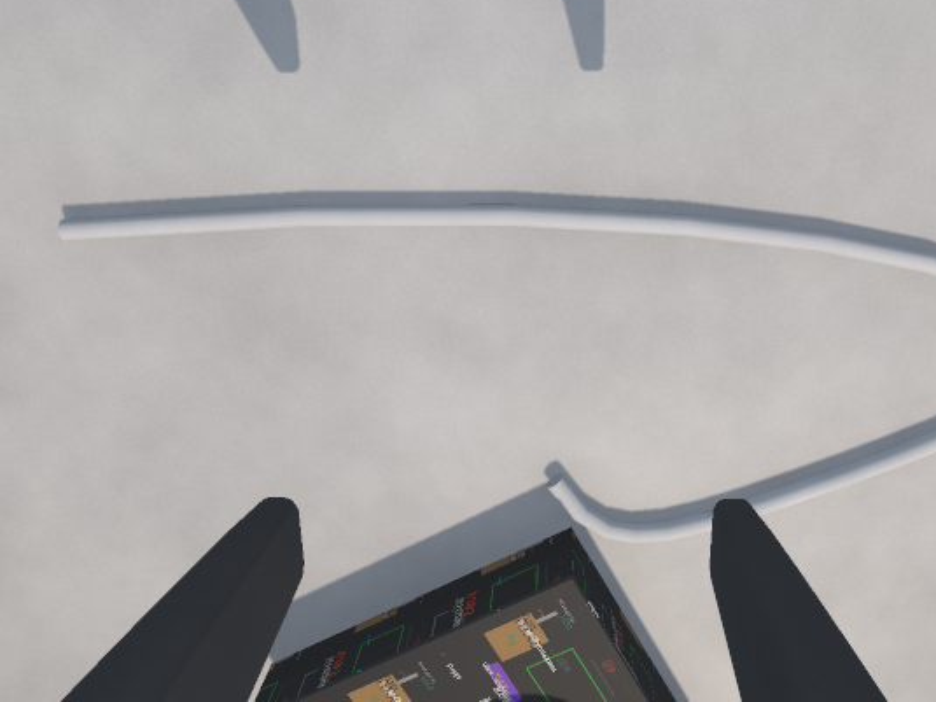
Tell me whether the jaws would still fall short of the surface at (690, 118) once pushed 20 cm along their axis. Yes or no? No
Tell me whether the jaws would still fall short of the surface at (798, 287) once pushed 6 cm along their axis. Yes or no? Yes
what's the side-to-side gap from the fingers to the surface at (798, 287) Right: 8.3 cm
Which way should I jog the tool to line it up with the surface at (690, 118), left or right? Right
